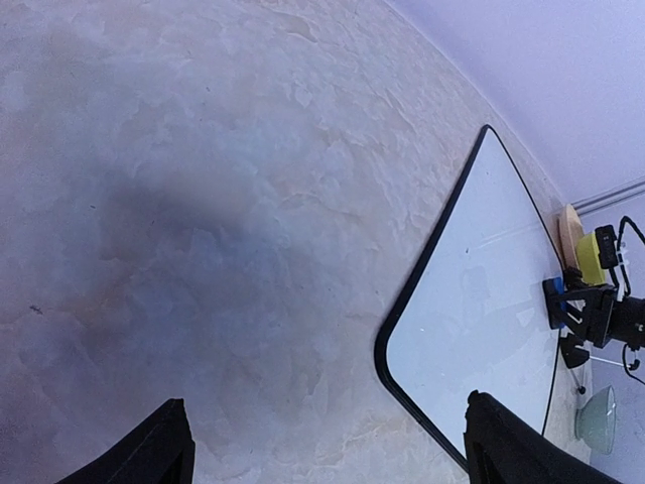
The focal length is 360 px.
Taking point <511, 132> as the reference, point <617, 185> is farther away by 11.5 cm.
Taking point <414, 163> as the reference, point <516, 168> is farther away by 19.0 cm.
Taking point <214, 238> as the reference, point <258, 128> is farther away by 3.5 cm.
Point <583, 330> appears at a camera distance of 34.8 cm.
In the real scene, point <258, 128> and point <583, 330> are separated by 42.4 cm, point to point.
